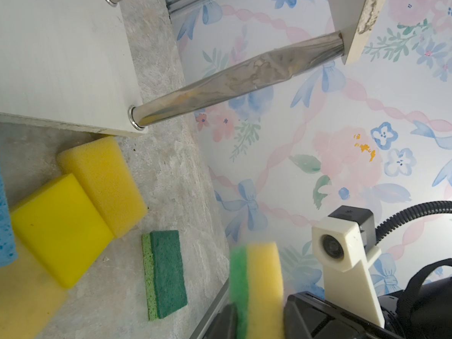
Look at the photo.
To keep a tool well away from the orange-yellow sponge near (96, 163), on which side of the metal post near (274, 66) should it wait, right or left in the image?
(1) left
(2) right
(2) right
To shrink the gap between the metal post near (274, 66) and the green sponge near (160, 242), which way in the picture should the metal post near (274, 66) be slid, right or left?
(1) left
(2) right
(1) left
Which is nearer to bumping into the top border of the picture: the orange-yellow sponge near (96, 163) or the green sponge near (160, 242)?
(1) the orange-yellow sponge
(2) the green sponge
(1) the orange-yellow sponge
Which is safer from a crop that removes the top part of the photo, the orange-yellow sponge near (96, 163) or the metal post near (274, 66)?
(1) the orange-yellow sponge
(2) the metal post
(1) the orange-yellow sponge
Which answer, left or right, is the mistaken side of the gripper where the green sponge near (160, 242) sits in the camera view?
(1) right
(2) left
(1) right
